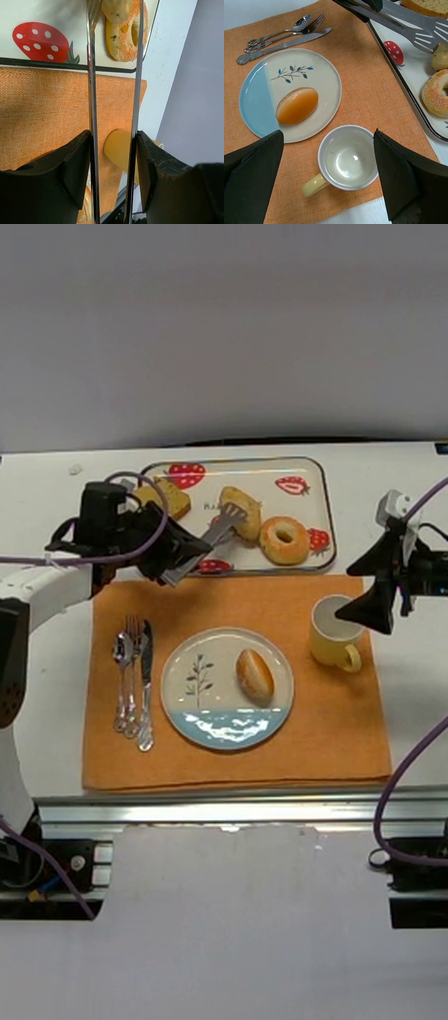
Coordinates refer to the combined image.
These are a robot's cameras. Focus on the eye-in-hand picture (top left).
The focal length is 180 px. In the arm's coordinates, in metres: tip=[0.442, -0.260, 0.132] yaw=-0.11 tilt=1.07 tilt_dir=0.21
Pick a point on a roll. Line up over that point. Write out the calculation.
Roll: pixel (119, 9)
Going straight down, the gripper lands at: (36, 103)
Error right in the image ≈ 0.110 m
Error up in the image ≈ 0.079 m
Image right, in the arm's axes = (cos(yaw), sin(yaw)) = (cos(-0.11), sin(-0.11)) = (0.994, -0.110)
Image up, in the arm's axes = (-sin(yaw), cos(yaw)) = (0.110, 0.994)
Move = error right × image right + error up × image up = 0.110 × (0.994, -0.110) + 0.079 × (0.110, 0.994) = (0.118, 0.066) m
Target = tip + move = (0.442, -0.260) + (0.118, 0.066) = (0.560, -0.194) m
Length of the move = √(0.118² + 0.066²) = 0.135 m
Lined up already (within 0.02 m)? 0.135 ≥ 0.02, so no
